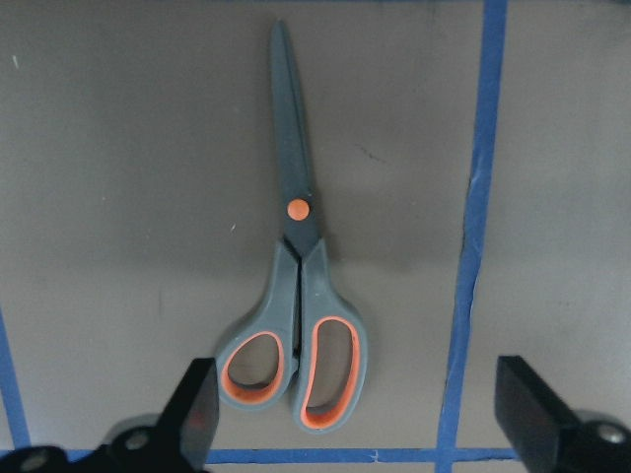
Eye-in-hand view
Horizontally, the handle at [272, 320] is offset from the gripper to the left.
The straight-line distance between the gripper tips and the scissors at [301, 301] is 7 cm.
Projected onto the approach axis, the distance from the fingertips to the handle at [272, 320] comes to 6 cm.
